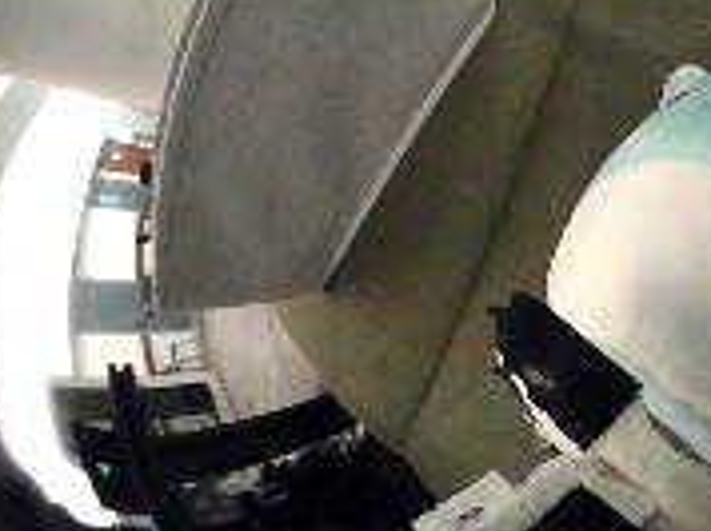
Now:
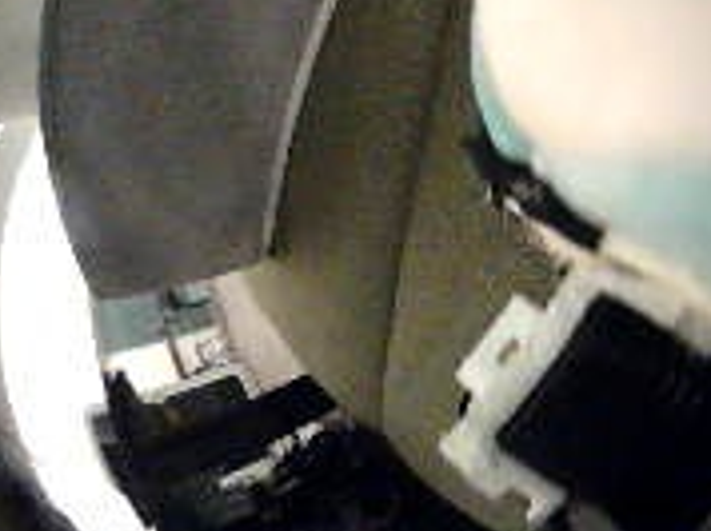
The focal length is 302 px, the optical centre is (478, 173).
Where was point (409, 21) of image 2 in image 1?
[496, 140]
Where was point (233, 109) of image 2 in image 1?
[338, 177]
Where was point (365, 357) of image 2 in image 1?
[408, 388]
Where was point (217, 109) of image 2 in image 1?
[326, 176]
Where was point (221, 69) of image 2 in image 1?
[338, 147]
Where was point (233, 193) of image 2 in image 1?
[314, 240]
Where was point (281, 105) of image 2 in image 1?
[373, 177]
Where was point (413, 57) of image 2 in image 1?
[497, 170]
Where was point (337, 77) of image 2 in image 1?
[424, 164]
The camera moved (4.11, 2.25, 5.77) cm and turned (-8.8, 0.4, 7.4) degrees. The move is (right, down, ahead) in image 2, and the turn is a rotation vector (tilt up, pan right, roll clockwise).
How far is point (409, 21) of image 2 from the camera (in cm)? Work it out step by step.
Same point in image 1: (496, 140)
Lens distortion: too large to triangulate
Depth ≈ 14.2 cm
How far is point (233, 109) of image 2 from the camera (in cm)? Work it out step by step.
Same point in image 1: (338, 177)
Lens distortion: too large to triangulate
Depth ≈ 14.5 cm
